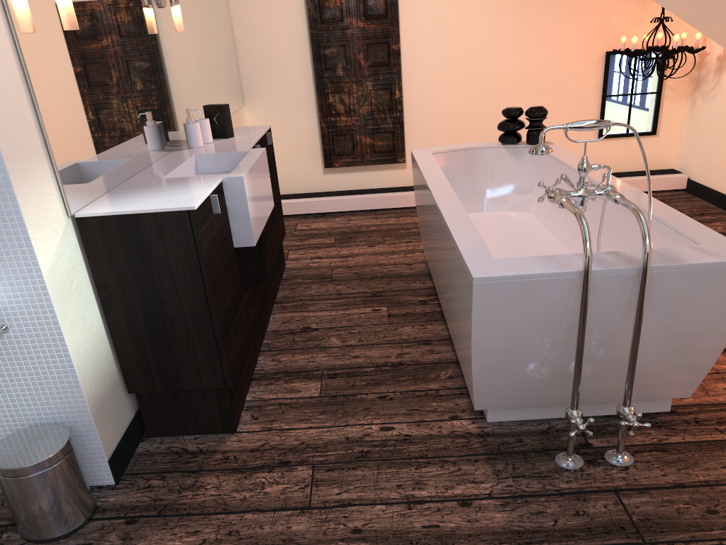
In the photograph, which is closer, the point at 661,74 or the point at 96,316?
the point at 96,316

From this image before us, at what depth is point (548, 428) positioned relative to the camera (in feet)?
7.15

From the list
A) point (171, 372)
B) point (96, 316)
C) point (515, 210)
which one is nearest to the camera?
point (96, 316)

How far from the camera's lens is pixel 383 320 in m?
3.07

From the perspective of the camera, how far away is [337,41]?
4.62 m

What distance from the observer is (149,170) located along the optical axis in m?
2.46

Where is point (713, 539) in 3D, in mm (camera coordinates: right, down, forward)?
(942, 650, 1688)

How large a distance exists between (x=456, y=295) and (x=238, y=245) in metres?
0.84

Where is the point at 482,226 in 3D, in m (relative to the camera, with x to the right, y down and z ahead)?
(0.65, -0.38, 3.40)

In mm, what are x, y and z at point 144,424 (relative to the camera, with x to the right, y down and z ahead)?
(-787, 457, 2262)

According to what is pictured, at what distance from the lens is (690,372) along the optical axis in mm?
2019

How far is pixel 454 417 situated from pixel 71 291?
1.34 meters

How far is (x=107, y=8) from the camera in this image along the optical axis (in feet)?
7.51

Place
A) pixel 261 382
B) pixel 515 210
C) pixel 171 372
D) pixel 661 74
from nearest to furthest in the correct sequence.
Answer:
pixel 171 372, pixel 261 382, pixel 515 210, pixel 661 74

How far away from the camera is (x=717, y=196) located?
4466 mm

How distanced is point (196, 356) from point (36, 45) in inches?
40.5

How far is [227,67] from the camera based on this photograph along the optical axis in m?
4.32

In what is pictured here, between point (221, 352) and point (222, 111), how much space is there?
151 centimetres

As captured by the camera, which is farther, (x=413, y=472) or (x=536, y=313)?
(x=413, y=472)

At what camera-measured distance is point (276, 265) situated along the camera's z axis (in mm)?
3517

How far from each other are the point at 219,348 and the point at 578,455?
4.02 ft

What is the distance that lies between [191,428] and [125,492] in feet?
1.08

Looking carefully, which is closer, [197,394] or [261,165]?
[197,394]
